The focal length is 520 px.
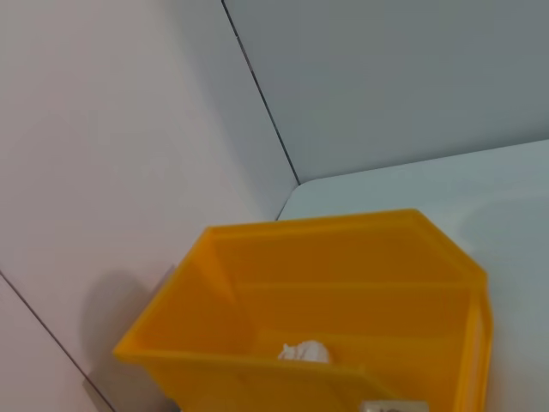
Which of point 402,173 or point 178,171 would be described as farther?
point 402,173

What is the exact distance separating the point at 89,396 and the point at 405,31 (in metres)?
0.464

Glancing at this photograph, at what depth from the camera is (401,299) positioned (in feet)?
1.284

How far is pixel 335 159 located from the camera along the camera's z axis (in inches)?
26.91

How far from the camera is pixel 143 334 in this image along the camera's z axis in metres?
0.368

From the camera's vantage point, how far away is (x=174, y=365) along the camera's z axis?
0.332 metres

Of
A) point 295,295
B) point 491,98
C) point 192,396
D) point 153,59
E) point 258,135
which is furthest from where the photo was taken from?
point 258,135

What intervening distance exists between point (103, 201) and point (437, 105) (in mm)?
387

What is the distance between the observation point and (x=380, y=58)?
23.11 inches

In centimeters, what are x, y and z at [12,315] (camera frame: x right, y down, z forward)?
(-17.2, 7.2, 35.4)

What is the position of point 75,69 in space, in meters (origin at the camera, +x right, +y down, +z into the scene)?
(-0.154, -0.111, 0.420)

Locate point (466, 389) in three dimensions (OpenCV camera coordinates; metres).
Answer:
(0.112, 0.103, 0.298)

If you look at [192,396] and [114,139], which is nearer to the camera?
[192,396]

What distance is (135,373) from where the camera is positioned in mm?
444

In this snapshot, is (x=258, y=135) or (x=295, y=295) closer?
(x=295, y=295)

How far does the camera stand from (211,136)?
1.869ft

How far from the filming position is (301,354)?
16.36 inches

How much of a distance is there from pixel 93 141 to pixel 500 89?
1.398 ft

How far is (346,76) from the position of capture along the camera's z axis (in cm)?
61.1

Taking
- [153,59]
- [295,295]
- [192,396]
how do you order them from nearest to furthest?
[192,396]
[295,295]
[153,59]

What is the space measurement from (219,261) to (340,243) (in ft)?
0.355

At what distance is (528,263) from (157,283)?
320 millimetres

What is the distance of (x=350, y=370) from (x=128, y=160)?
11.11 inches
